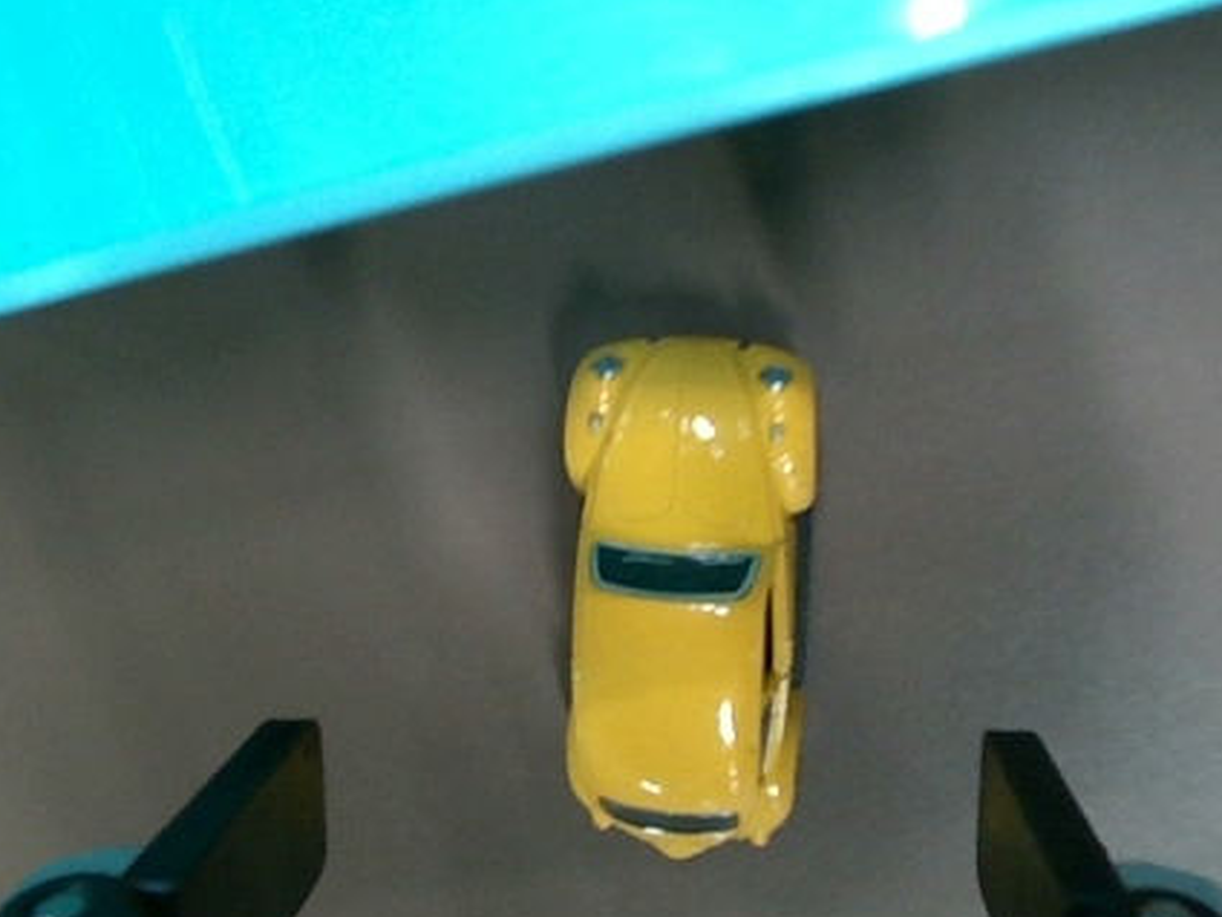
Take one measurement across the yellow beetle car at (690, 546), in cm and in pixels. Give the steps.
Physical size ≈ 10.1 cm
Edge pixels: (690, 338), (690, 855)
Apparent size = 855 − 338 = 517 px
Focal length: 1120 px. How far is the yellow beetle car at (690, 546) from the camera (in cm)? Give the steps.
Depth = focal length × physical size / apparent size = 1120 × 10.1 / 517 = 21.9 cm
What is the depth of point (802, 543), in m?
0.231
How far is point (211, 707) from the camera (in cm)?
25.4
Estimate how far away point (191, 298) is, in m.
0.233
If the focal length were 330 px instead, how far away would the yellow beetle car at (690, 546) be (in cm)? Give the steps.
Depth = focal length × physical size / apparent size = 330 × 10.1 / 517 = 6.4 cm
